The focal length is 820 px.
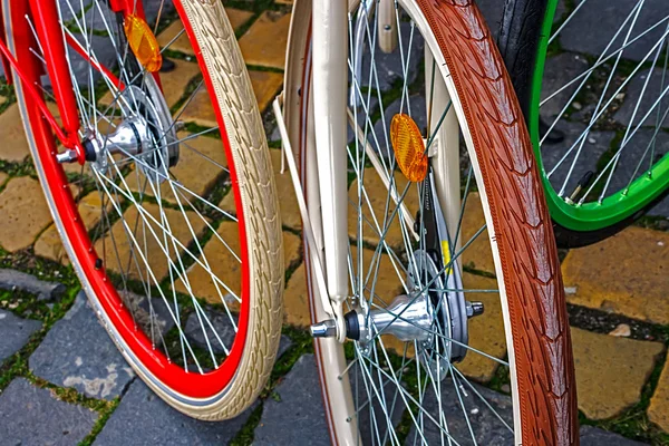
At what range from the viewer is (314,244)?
134cm

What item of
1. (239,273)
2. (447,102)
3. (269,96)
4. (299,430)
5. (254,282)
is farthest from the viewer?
(269,96)

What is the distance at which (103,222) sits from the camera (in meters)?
2.14

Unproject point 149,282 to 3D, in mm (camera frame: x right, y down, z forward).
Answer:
(-470, 152, 2100)

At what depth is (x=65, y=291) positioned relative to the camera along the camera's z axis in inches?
83.4

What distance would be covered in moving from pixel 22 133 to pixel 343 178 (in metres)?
1.67

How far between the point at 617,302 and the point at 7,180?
1718 millimetres

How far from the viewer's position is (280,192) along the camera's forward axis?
227 cm

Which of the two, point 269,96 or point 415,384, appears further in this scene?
point 269,96

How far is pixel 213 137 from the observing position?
7.95 ft

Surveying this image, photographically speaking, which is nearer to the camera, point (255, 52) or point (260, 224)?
point (260, 224)

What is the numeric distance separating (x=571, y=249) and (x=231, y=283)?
84 centimetres

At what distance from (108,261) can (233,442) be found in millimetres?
664

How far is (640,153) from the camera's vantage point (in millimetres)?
2152

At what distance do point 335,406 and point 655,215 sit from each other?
0.97 meters

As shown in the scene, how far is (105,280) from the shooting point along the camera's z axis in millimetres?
1958

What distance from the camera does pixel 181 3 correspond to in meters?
1.25

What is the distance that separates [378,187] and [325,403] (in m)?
0.74

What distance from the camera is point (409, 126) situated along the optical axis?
105 cm

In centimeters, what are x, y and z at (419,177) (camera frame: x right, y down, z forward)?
(11, -6, 107)

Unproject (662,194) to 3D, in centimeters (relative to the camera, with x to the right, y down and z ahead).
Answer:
(71, -6, 179)

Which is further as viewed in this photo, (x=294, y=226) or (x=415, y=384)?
(x=294, y=226)

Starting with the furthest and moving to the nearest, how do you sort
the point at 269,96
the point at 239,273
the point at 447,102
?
the point at 269,96, the point at 239,273, the point at 447,102
